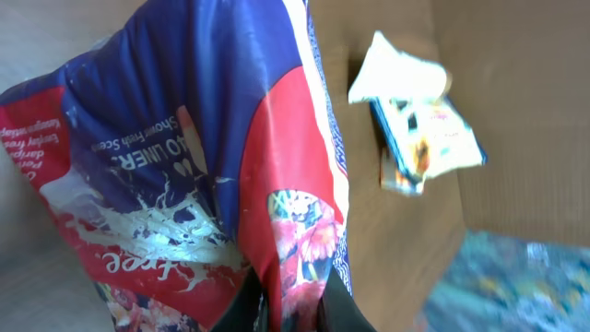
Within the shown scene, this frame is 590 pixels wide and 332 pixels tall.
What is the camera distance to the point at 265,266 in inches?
2.79

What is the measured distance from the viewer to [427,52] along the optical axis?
565 millimetres

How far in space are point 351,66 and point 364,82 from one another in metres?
0.044

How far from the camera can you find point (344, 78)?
1.258ft

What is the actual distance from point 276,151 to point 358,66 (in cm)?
36.9

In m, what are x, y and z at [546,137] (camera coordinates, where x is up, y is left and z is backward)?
(0.046, -0.436, -0.509)

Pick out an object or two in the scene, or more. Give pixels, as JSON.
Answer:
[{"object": "red-and-blue packet", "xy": [204, 166]}]

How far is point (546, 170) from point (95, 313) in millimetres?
683

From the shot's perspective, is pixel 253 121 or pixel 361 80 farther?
pixel 361 80

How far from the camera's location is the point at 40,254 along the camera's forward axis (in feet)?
0.564

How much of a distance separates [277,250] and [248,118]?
0.033 m

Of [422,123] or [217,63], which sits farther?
[422,123]

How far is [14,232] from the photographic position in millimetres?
165

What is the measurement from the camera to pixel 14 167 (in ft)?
0.546

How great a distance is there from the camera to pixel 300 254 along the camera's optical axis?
0.232 ft

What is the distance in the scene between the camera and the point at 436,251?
563 millimetres

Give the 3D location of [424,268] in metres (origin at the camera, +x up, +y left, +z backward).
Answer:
(-0.184, -0.233, -0.525)

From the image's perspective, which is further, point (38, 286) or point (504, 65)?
point (504, 65)
